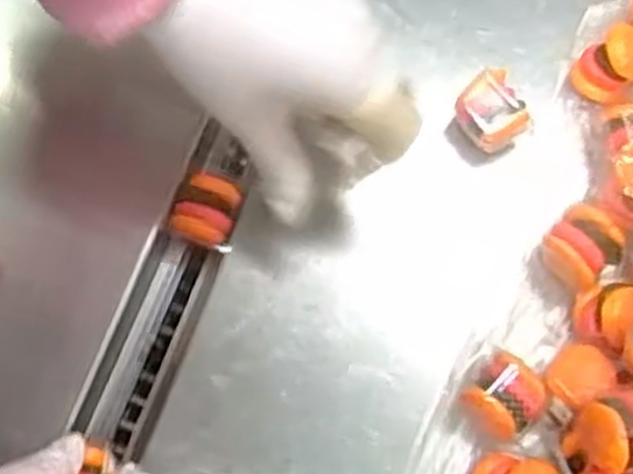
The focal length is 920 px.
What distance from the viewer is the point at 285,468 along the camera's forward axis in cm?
41.2

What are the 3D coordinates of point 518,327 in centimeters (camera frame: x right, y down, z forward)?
(9.2, 4.1, 42.6)

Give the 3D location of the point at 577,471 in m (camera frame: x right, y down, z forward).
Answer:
(0.108, 0.097, 0.391)

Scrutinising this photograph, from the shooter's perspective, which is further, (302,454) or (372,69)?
(302,454)

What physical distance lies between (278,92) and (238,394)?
14.7 centimetres

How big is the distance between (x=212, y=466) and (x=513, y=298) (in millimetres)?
157

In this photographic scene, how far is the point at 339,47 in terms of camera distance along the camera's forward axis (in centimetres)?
35.6

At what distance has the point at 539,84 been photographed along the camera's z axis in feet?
1.510

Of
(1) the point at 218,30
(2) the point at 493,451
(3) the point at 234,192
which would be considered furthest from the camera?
(3) the point at 234,192

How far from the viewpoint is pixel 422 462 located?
40.9cm

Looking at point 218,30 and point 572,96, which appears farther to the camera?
point 572,96

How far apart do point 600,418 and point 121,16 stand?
0.243 meters

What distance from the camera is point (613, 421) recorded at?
1.208 feet

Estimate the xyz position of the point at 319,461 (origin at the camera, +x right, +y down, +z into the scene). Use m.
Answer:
(0.001, 0.100, 0.413)

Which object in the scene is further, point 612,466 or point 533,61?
point 533,61

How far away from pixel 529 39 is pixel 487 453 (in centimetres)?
20.7

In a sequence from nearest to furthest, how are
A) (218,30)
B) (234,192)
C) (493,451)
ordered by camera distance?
1. (218,30)
2. (493,451)
3. (234,192)

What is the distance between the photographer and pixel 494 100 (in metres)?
0.429

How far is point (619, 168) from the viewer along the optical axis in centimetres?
42.2

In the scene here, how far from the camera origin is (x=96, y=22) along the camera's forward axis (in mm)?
341

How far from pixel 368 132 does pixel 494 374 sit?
118 millimetres

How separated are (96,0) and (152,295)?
0.159 m

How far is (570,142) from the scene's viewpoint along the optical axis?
1.496 ft
